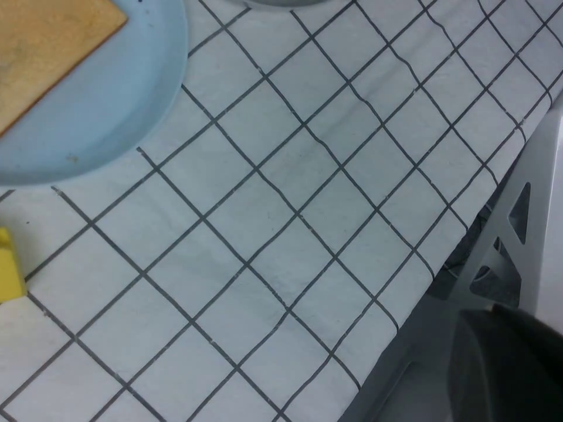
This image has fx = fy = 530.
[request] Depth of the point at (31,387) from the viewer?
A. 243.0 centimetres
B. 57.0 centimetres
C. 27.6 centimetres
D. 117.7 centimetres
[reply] C
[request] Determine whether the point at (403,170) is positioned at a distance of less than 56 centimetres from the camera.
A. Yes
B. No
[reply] A
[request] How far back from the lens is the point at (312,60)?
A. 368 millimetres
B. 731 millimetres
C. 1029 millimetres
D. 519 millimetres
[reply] A
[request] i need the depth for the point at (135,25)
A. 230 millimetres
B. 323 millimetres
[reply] B
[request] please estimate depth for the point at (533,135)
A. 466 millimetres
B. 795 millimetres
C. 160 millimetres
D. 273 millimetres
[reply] A
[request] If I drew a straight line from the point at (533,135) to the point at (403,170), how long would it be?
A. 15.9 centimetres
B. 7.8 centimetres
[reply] A
